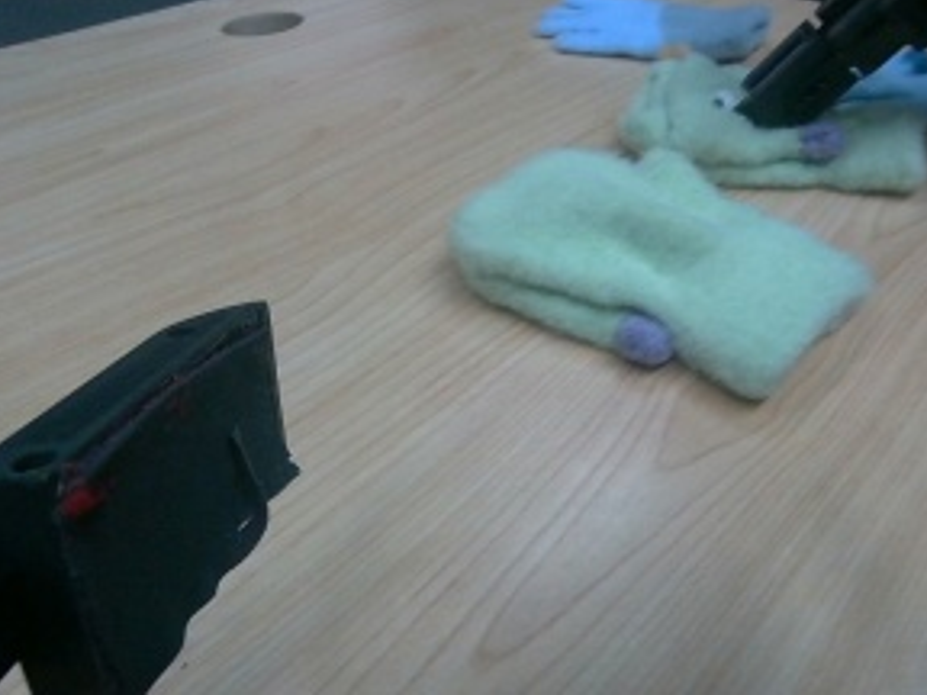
Question: Determine the physical width of the fuzzy green sock at (x=603, y=242).
(a) 10cm
(b) 5cm
(c) 3cm
(d) 1cm
Answer: (a) 10cm

Question: Find the real distance, not the image one, between the fuzzy green sock at (x=603, y=242) and the purple pom-pom at (x=642, y=333). Answer in centimeters.
Answer: 3cm

